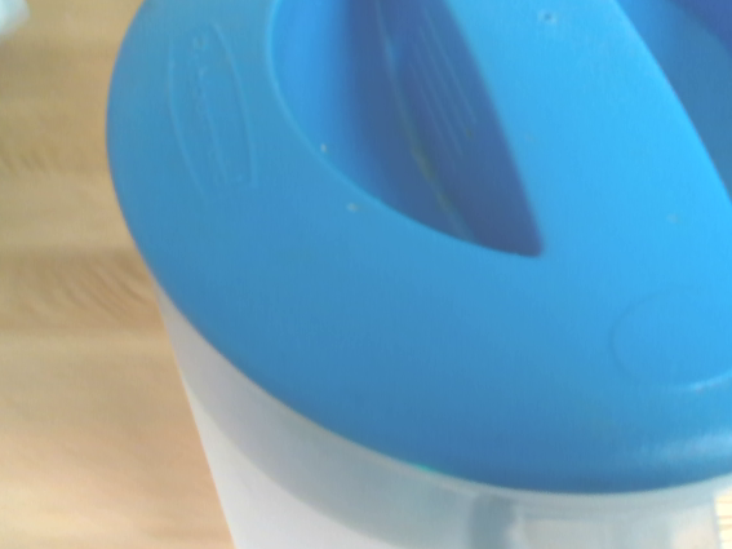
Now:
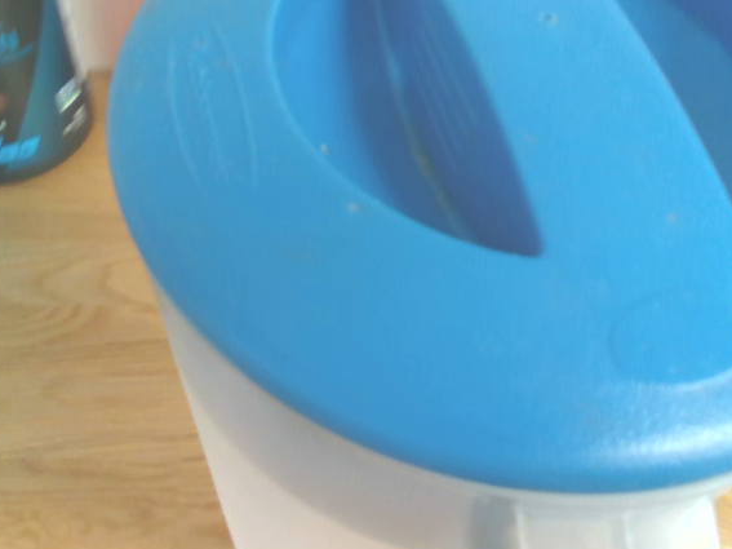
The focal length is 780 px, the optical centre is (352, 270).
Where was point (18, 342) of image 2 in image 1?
out of view
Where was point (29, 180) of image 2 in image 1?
out of view
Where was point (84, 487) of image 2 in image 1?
out of view
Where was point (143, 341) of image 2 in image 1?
out of view
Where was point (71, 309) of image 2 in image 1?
out of view
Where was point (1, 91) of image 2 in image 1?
out of view
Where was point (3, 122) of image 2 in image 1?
out of view
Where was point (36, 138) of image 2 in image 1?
out of view
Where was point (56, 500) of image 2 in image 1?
out of view
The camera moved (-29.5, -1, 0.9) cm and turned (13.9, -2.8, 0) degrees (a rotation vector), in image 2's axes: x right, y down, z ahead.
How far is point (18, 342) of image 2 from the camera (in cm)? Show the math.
In image 1: out of view, so can't triangulate
Depth: about 47.1 cm
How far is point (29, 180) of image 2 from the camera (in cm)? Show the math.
In image 1: out of view, so can't triangulate
Depth: about 55.6 cm
